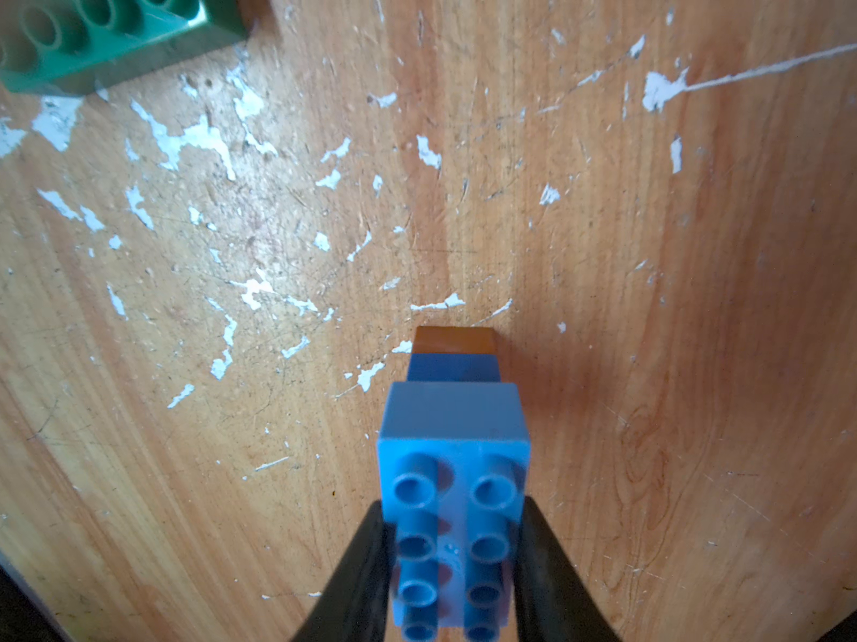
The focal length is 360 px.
**Question:** Which direction, left or right, aligns the end effector with the green brick located at <65, 47>? Answer in JSON.
**Answer:** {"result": "left"}

**Question:** Tell me how far into the scene the green brick located at <65, 47> sits, measured from the camera. Answer in centimeters. Answer in JSON.
**Answer:** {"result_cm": 9.5}

**Question:** Do the fingers need to come up or go down in the wrist cam's view to aim at the green brick located at <65, 47>? Answer in JSON.
**Answer:** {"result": "up"}

